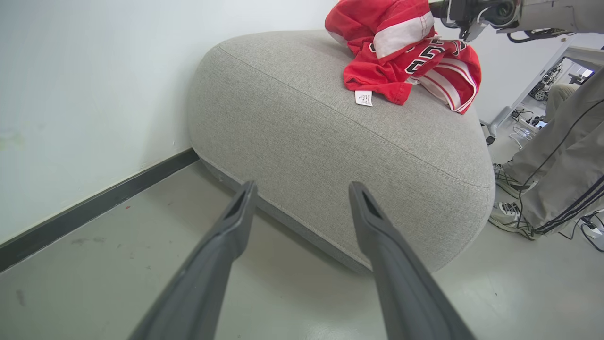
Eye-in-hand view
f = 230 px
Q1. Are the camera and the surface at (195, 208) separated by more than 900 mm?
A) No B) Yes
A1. A)

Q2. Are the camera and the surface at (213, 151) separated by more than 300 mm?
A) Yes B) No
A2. A)

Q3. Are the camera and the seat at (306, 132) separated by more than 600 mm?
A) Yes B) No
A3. B)

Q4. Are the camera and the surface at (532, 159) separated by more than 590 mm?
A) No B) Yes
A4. B)

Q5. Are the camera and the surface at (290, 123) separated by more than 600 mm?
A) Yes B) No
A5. B)

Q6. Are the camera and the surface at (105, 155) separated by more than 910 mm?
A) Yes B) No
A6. B)

